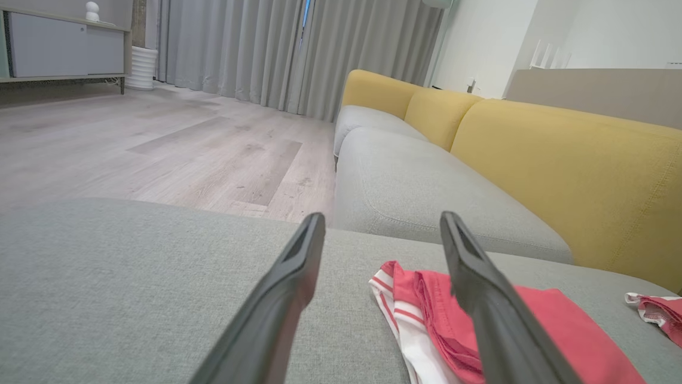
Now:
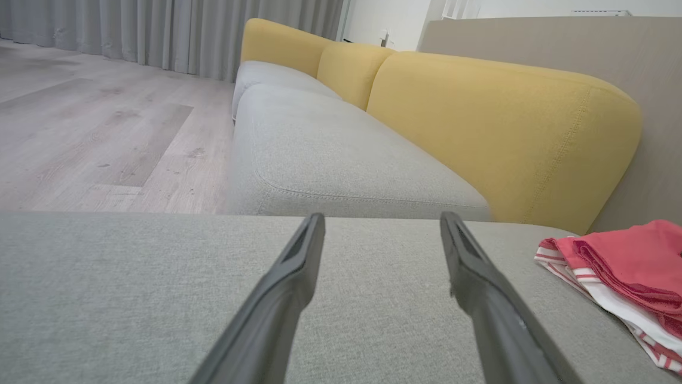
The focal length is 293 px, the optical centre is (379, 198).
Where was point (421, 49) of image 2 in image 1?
[507, 96]
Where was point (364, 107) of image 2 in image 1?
[449, 149]
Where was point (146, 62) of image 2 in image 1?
[266, 104]
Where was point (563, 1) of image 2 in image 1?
[661, 51]
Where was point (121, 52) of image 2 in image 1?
[249, 95]
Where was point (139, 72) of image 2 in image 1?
[262, 112]
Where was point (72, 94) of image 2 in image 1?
[217, 129]
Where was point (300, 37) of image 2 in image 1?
[393, 85]
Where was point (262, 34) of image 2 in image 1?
[361, 83]
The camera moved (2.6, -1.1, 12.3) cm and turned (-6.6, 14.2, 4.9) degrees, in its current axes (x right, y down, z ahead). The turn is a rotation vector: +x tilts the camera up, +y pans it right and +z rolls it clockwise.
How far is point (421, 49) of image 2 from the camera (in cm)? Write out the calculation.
Match in image 1: (507, 96)
Lens distortion: small
Corrected for the turn = (507, 96) rotated by (6.6, -14.2, -4.9) degrees = (421, 58)
Shift in y = 58 - 49 = 9 px, too small to triangulate
Estimated depth ~ 175.4 cm
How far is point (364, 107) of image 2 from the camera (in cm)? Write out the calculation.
Match in image 1: (449, 149)
Lens distortion: small
Corrected for the turn = (449, 149) rotated by (6.6, -14.2, -4.9) degrees = (370, 112)
Shift in x = 370 - 364 = 6 px, too small to triangulate
Estimated depth ~ 162.6 cm
